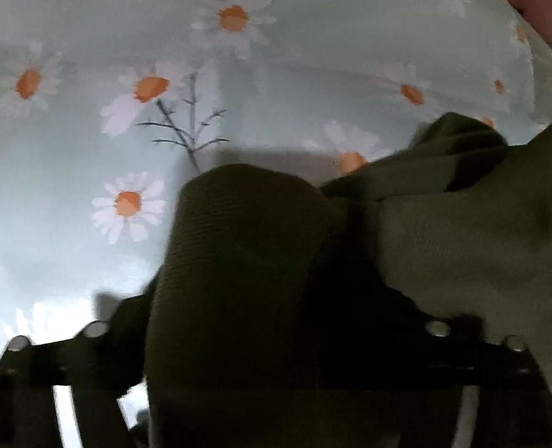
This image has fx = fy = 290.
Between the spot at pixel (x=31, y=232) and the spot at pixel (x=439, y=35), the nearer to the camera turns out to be the spot at pixel (x=31, y=232).
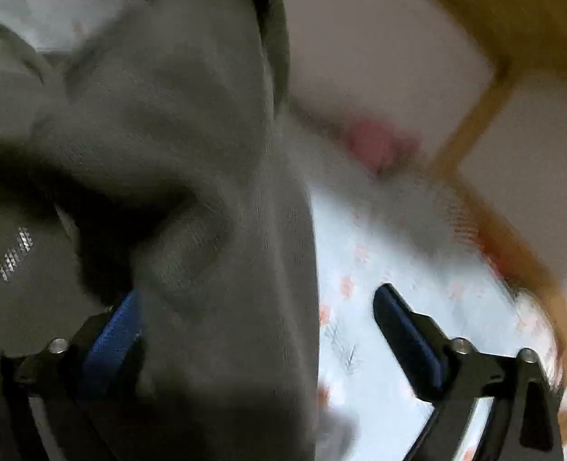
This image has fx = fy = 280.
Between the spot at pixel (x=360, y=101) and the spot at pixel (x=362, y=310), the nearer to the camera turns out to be the spot at pixel (x=362, y=310).
